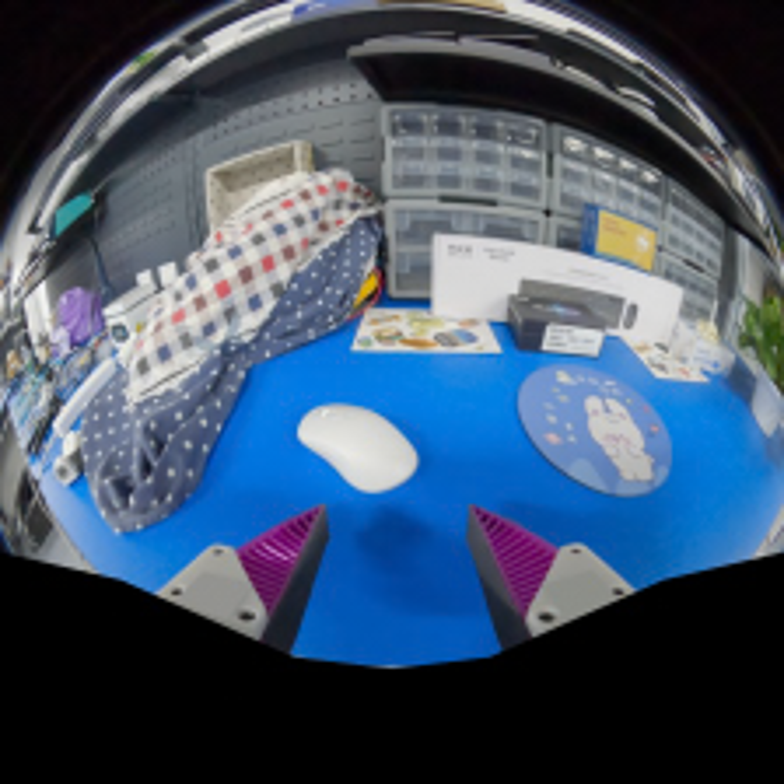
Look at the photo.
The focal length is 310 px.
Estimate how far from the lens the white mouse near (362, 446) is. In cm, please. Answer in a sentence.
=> The z-distance from the camera to the white mouse near (362, 446) is 24.7 centimeters.
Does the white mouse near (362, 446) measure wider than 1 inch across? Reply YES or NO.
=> YES
